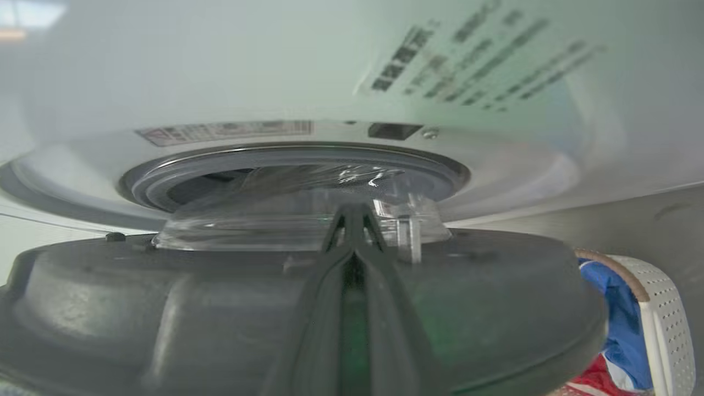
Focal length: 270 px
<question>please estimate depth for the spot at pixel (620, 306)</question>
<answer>342 mm.</answer>
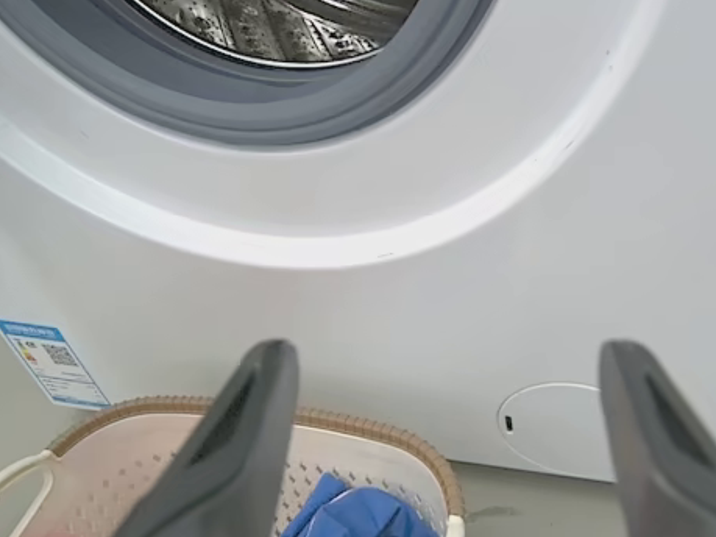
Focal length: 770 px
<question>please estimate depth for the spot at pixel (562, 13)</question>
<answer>366 mm.</answer>
